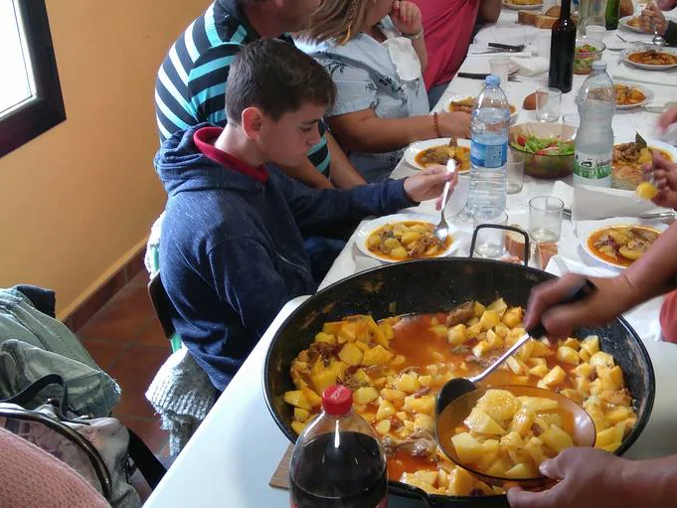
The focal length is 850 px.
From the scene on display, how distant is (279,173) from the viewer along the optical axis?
7.24 ft

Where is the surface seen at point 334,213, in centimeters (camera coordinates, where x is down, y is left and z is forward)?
(-10, 1, 214)

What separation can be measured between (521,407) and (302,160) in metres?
1.35

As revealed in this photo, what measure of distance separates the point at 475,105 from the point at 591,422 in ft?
5.25

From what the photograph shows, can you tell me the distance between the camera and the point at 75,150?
9.77 feet

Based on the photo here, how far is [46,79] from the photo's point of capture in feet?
9.15

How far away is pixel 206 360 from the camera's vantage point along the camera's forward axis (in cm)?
180

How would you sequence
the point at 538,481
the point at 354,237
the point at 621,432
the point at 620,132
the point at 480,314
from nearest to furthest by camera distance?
the point at 538,481 → the point at 621,432 → the point at 480,314 → the point at 354,237 → the point at 620,132

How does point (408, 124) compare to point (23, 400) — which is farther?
point (408, 124)

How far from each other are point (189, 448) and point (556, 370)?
1.86 ft

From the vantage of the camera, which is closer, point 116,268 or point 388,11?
point 388,11

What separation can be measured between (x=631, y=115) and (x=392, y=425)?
5.39ft

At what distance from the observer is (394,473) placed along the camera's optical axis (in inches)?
45.4

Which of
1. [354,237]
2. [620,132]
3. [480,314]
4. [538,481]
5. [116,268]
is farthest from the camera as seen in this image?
[116,268]

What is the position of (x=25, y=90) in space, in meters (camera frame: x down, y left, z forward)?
(-0.53, 1.00, 2.78)

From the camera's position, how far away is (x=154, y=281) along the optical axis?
1.81m

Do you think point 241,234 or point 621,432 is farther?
point 241,234

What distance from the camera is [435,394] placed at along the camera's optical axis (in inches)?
51.1

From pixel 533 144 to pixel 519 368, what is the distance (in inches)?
35.8

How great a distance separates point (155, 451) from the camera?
2.48 metres

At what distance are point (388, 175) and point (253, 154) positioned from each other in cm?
105

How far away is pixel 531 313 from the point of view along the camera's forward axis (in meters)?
1.22

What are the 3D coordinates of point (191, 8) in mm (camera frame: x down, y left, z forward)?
(-1055, 630, 3627)
